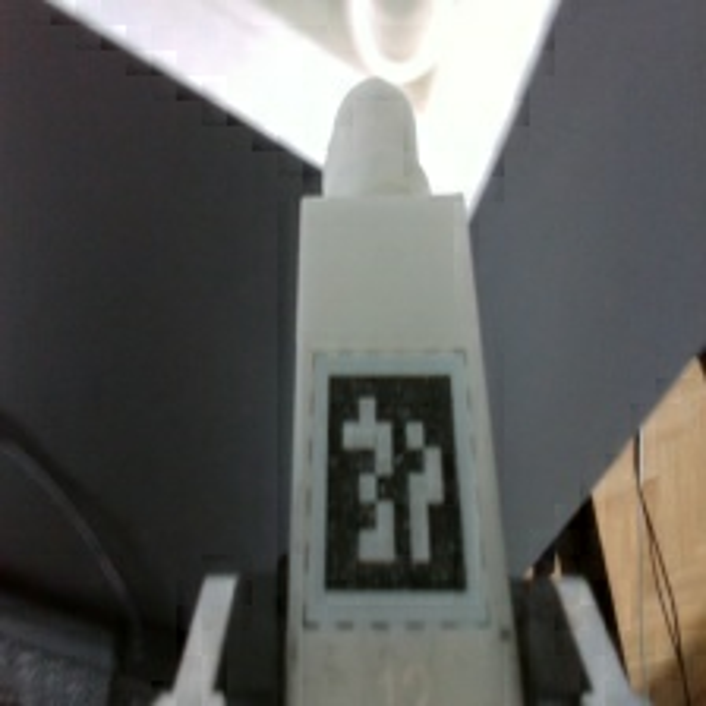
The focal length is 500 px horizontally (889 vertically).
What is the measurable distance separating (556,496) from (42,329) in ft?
1.035

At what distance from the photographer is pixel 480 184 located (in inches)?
8.75

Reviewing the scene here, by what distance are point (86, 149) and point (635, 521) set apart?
5.601 feet

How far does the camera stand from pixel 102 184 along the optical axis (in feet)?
0.770

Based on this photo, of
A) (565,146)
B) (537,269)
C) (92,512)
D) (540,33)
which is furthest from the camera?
(92,512)

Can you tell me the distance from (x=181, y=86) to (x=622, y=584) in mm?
1878

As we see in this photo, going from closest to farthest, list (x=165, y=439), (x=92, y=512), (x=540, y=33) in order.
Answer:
(x=540, y=33) → (x=165, y=439) → (x=92, y=512)

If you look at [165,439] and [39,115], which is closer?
[39,115]

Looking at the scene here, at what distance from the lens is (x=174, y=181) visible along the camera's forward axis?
232 millimetres

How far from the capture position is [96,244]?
9.85 inches

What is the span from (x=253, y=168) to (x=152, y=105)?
0.044 meters

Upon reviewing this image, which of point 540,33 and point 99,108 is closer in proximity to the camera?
point 540,33

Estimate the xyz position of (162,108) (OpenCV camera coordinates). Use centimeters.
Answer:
(-8.4, -5.8, 21.6)

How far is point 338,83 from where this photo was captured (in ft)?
0.643

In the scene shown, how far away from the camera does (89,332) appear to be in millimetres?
278

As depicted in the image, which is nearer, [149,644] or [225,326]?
[225,326]

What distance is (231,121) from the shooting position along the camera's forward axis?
0.708 feet

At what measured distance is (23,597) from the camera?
41.7 cm

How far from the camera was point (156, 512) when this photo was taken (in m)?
0.356

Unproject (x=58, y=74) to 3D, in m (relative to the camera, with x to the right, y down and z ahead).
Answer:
(-0.127, -0.065, 0.211)

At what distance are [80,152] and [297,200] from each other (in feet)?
0.324

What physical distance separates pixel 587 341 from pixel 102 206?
24.9 cm

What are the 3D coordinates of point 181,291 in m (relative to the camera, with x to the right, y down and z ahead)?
(-0.093, -0.017, 0.262)
